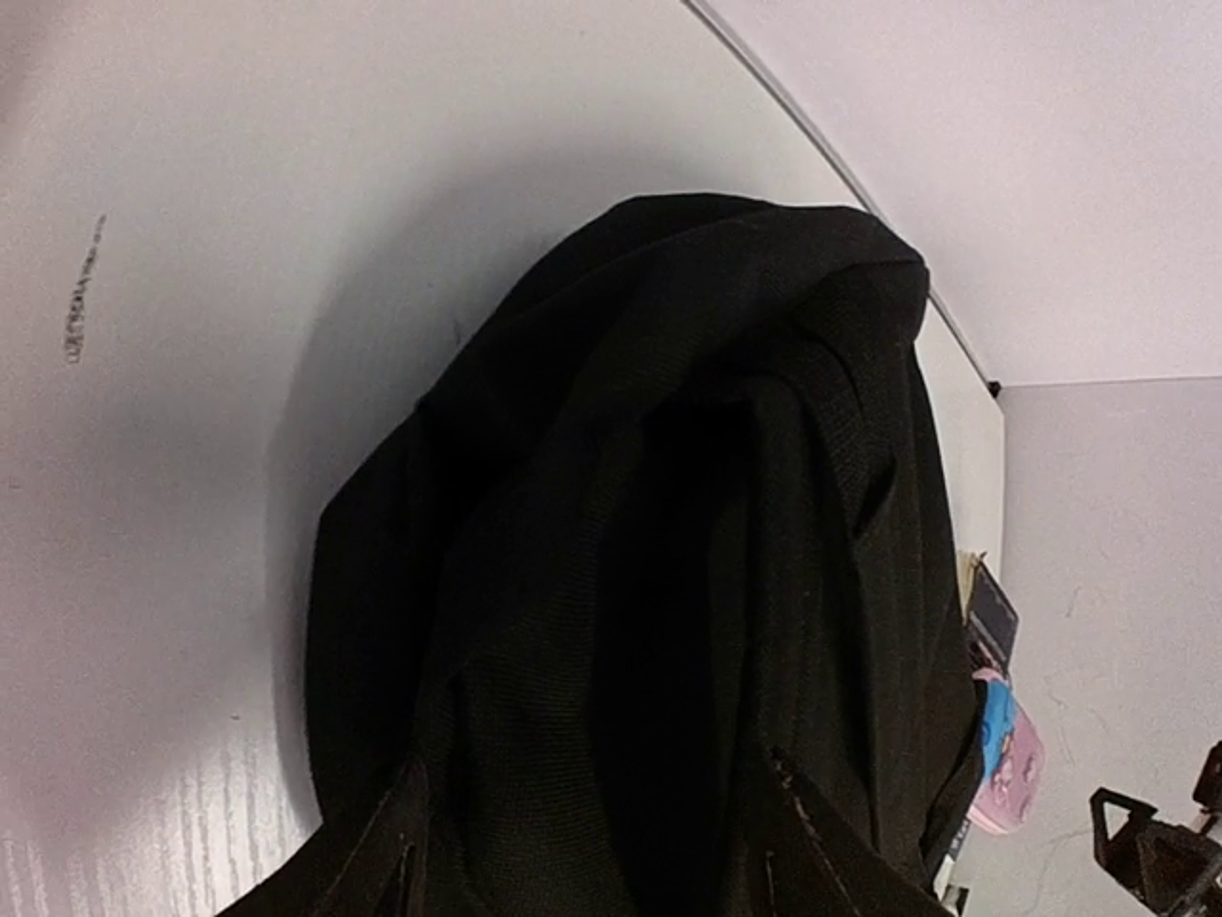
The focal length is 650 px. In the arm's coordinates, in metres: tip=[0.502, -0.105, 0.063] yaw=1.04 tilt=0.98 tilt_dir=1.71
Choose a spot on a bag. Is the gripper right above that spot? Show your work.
Bag: pixel (638, 654)
Going straight down, the gripper lands at: (591, 774)
Offset right in the picture ≈ 0.014 m
Offset up in the picture ≈ 0.018 m
Picture right, in the arm's axes = (cos(yaw), sin(yaw)) = (cos(1.04), sin(1.04)) = (0.506, 0.862)
Picture up, in the arm's axes = (-sin(yaw), cos(yaw)) = (-0.862, 0.506)
Move = offset right × picture right + offset up × picture up = 0.014 × (0.506, 0.862) + 0.018 × (-0.862, 0.506) = (-0.008, 0.021) m
Goal = tip + move = (0.502, -0.105) + (-0.008, 0.021) = (0.494, -0.084) m
Length of the move = √((-0.008)² + 0.021²) = 0.022 m
Lined up (within 0.02 m)? 0.022 ≥ 0.02, so no
